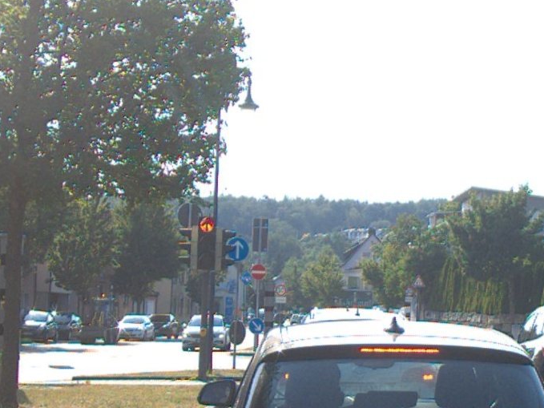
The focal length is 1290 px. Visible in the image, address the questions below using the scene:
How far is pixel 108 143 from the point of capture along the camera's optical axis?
16.2m

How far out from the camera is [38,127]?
616 inches

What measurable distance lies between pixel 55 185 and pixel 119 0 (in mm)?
2237

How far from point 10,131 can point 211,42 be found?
8.86 feet

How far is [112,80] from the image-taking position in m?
17.9

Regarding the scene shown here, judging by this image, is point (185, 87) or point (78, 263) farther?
point (78, 263)

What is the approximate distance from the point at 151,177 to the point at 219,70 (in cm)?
163

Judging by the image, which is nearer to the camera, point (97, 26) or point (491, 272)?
point (97, 26)

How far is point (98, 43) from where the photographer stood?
55.2ft

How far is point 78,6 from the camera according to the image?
18.5 m

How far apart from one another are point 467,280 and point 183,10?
56.6 metres

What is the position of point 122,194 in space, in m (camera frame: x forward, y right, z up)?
(18.01, -2.05, 0.12)

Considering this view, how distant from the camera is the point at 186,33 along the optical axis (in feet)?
56.1

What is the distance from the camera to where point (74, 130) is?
51.1 feet

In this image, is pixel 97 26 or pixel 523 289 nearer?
pixel 97 26

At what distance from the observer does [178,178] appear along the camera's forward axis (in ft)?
57.6

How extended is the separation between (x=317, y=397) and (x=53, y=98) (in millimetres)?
10052

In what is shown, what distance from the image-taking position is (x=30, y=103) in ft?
51.9

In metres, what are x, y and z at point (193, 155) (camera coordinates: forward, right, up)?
(16.85, -1.00, 0.58)

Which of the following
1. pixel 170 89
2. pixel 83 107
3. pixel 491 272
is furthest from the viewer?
pixel 491 272

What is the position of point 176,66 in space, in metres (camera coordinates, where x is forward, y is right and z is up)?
(16.37, -1.18, 1.62)

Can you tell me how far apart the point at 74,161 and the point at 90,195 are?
0.90m

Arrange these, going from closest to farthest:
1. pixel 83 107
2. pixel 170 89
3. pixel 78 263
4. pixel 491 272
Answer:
pixel 83 107, pixel 170 89, pixel 491 272, pixel 78 263
